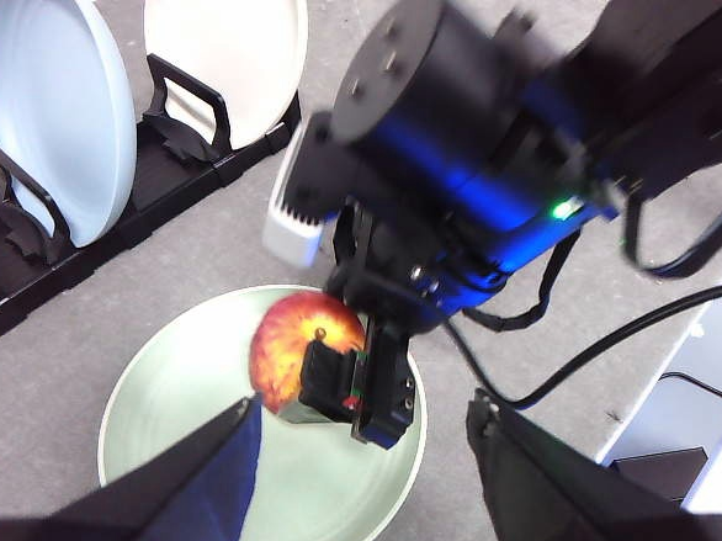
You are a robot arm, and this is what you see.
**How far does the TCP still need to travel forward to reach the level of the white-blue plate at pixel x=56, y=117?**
35.0 centimetres.

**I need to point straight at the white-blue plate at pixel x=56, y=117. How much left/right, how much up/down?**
24.5 centimetres left, 4.9 centimetres up.

